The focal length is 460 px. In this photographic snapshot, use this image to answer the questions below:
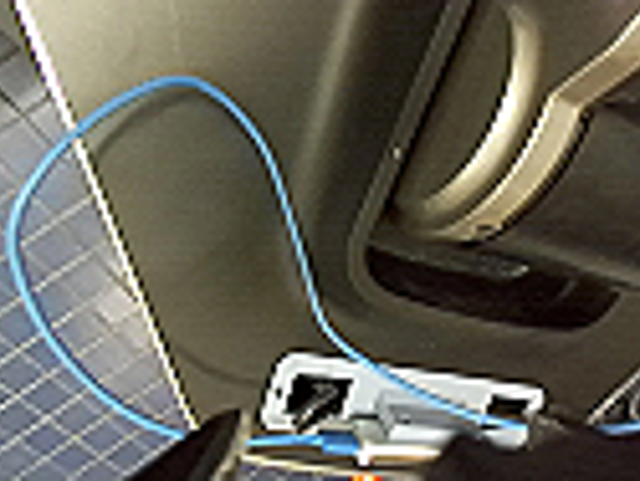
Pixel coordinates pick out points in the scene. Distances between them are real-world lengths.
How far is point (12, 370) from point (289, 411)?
505 millimetres

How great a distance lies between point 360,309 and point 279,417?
0.276ft

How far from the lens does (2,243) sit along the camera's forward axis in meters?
0.527

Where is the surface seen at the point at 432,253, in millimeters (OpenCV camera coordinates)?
(82, 10, 336)

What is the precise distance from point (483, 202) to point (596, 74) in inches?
2.27

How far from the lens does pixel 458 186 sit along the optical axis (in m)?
0.195

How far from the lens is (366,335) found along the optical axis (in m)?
0.285

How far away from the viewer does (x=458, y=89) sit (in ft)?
0.679

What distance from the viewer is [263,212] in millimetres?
244

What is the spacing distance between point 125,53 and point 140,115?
27 millimetres

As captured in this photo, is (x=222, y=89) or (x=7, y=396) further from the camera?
(x=7, y=396)

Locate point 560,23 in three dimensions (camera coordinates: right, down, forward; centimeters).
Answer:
(8.8, -8.0, 17.2)

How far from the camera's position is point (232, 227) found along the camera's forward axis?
9.49 inches

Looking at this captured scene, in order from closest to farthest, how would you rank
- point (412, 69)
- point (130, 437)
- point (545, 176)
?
point (545, 176) < point (412, 69) < point (130, 437)

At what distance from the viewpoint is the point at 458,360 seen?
0.317 m

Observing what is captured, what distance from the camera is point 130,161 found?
0.703ft

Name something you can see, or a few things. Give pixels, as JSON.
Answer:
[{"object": "blue cable", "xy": [207, 89]}]

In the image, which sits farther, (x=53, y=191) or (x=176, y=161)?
(x=53, y=191)
